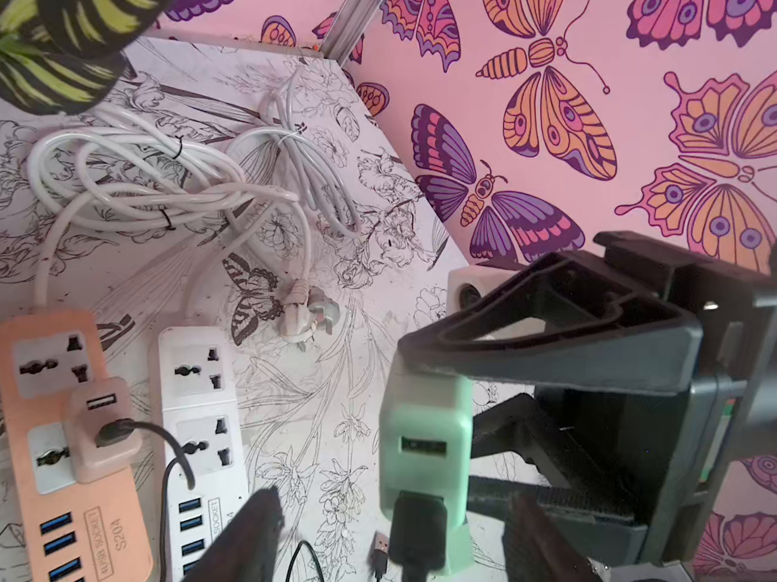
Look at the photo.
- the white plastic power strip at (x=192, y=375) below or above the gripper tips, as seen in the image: above
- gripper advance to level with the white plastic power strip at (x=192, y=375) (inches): 6
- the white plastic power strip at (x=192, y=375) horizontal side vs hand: left
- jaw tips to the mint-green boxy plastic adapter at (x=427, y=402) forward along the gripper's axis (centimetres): 2
